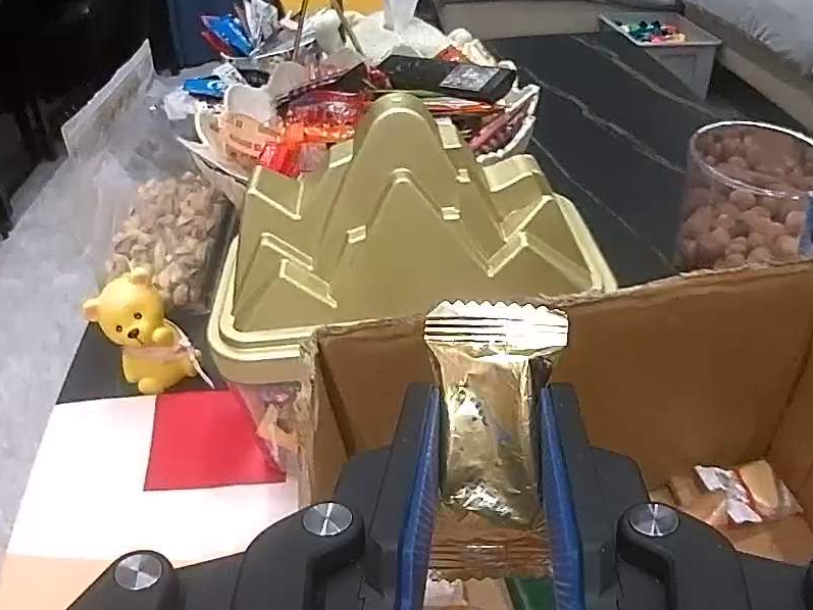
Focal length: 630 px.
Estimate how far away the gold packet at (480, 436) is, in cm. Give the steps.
Physical size ≈ 4.3 cm
Endpoints: (470, 513), (499, 304)
Size in pixels = √((499 - 470)² + (513 - 304)²) = 211 px
Depth = focal length × physical size / size in pixels = 630 × 4.3 / 211 = 12.8 cm
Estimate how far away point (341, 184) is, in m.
0.289
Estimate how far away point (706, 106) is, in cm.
76.4
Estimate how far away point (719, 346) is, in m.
0.261
